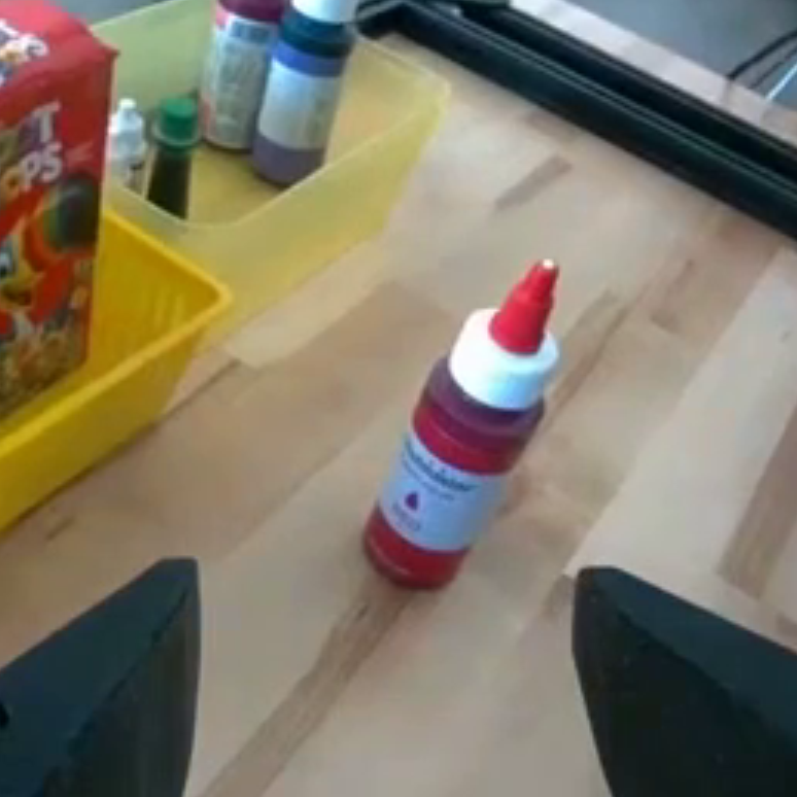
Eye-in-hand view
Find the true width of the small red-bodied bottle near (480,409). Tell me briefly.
Looks like 3.2cm.
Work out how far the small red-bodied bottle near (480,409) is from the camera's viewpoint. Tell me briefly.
Roughly 27.4cm.
